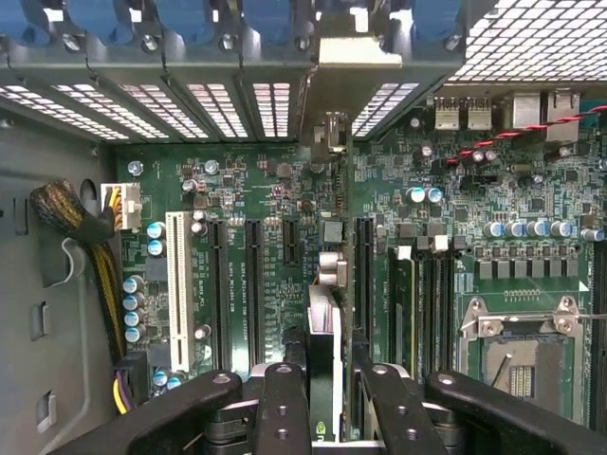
**Which is closer: the empty CPU socket, point x=320, y=390?**
For the empty CPU socket versus point x=320, y=390, closer to the camera is point x=320, y=390.

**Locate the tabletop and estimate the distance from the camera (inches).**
I can't find the tabletop in this picture.

**Give the depth of point x=114, y=263 relative to the camera.**
Point x=114, y=263 has a depth from the camera of 7.6 inches.

**Does this frame include the green motherboard? (yes/no)**
yes

